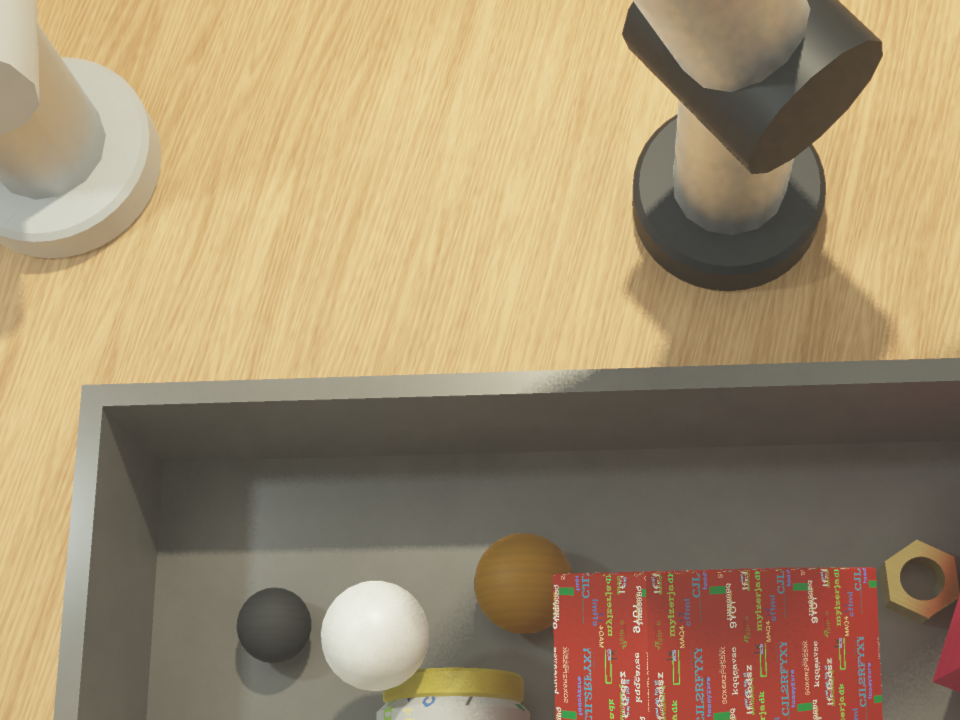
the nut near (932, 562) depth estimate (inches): 33.9
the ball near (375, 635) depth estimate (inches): 30.4
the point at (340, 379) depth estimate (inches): 32.3
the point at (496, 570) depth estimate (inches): 33.2
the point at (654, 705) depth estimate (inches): 25.2
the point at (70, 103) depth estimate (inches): 36.1
